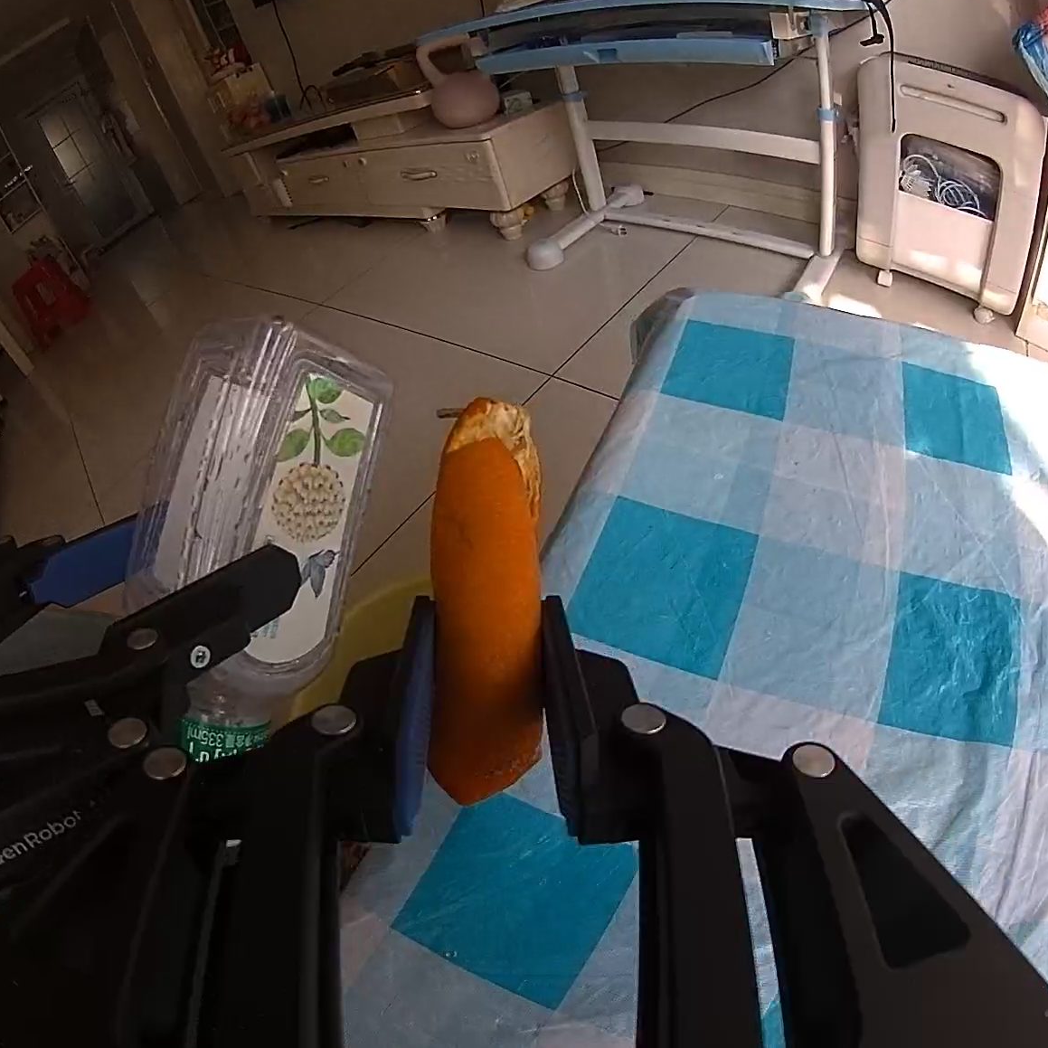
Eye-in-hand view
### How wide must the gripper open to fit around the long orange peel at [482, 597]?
22 mm

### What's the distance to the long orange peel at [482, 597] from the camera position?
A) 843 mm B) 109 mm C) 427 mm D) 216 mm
B

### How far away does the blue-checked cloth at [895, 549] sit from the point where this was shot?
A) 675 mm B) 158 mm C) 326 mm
B

